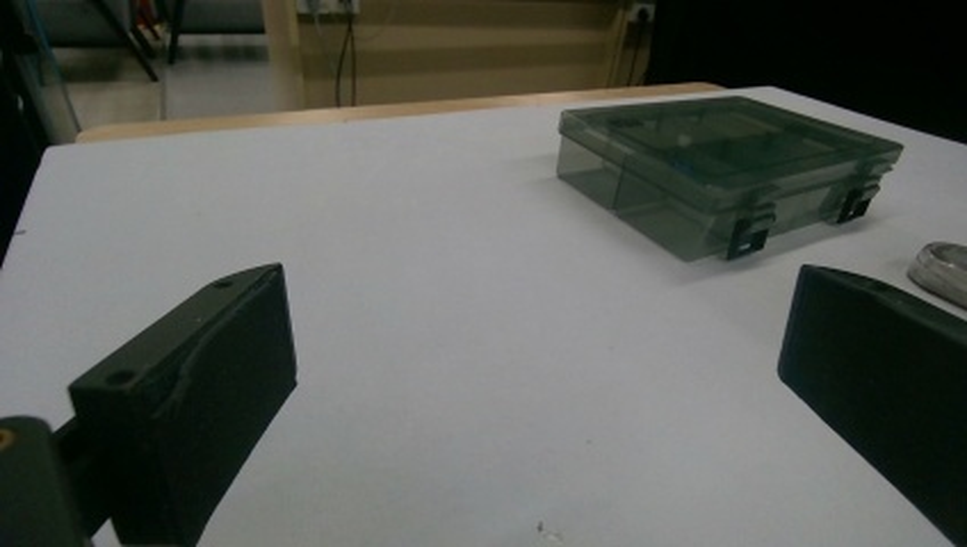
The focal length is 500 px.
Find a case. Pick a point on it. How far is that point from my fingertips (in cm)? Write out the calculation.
Where the fingertips would meet: at (527, 282), depth ≈ 11.2 cm
Case: at (710, 162), depth ≈ 29.7 cm
Ahead = object depth − fingertip depth = 29.7 − 11.2 = 18.5 cm
Right of the fingertips ≈ 12.7 cm
Down from the fingertips ≈ -6.9 cm
Straight-line distance = √(ahead² + right² + down²) = √(18.5² + 12.7² + (-6.9)²) = 23.5 cm
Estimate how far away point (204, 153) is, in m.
0.345
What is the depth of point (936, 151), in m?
0.496
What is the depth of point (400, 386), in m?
0.189
